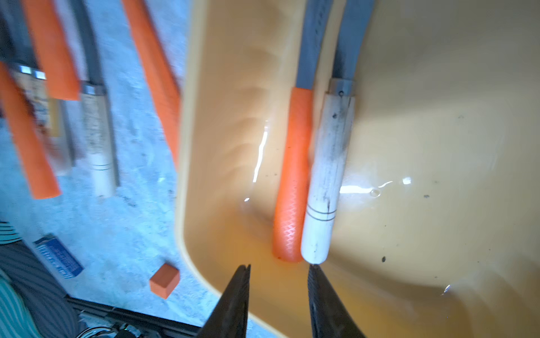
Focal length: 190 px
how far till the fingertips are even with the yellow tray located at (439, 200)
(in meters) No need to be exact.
Approximately 0.05 m.

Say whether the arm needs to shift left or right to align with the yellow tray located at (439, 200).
Right for the yellow tray located at (439, 200).

